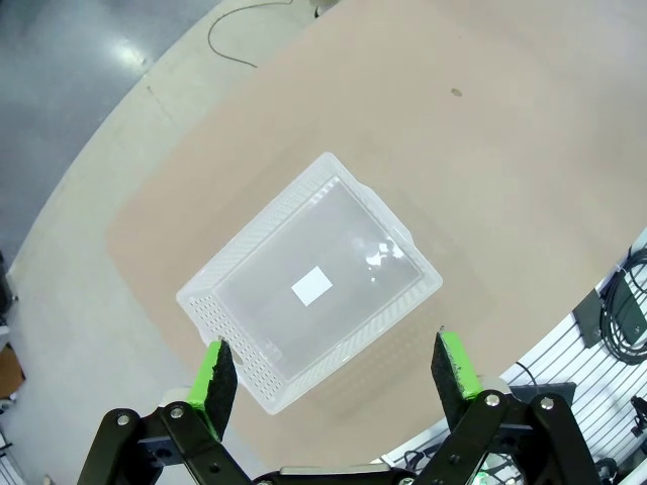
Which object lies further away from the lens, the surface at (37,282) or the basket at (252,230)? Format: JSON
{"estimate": "surface at (37,282)"}

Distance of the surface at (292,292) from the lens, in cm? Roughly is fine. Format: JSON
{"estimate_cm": 52}

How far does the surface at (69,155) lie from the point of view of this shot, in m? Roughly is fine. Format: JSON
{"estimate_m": 1.64}

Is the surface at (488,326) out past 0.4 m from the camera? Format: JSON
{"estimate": true}

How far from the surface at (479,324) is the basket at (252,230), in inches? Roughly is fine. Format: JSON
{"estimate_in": 13}

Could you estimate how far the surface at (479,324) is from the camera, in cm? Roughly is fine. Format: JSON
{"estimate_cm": 48}

